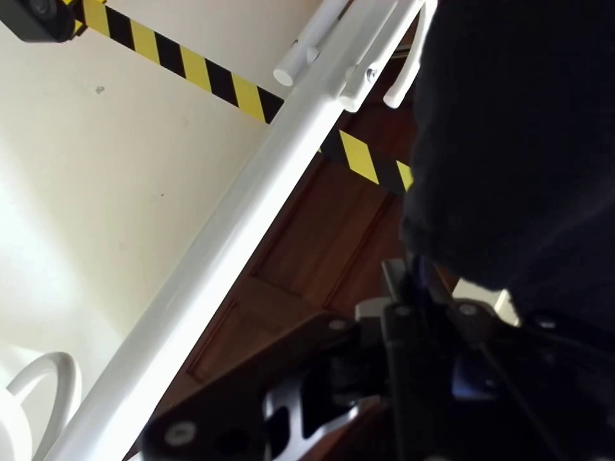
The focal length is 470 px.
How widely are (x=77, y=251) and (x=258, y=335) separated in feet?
2.105

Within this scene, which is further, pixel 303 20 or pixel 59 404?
pixel 303 20

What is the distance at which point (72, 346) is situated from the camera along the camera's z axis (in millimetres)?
1592

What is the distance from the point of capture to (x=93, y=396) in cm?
28.8

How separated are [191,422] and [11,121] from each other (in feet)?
5.110

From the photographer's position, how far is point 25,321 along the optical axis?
58.39 inches

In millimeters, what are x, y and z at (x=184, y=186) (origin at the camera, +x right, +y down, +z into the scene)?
(-451, -163, 1749)

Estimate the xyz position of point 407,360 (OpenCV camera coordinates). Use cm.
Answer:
(2.1, 2.7, 9.7)

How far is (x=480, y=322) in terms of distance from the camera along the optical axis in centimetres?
12.1

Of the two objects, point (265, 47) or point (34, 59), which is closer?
point (34, 59)

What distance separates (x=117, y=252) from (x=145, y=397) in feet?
4.747

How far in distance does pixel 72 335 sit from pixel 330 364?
1.693 metres

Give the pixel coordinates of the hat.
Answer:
[554,129]

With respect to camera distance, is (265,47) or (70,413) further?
(265,47)

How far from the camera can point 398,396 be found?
8.7 cm

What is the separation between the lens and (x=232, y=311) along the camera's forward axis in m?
1.686

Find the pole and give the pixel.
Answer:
[215,250]

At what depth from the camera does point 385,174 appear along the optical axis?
727 millimetres

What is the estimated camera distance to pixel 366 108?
197.4 cm
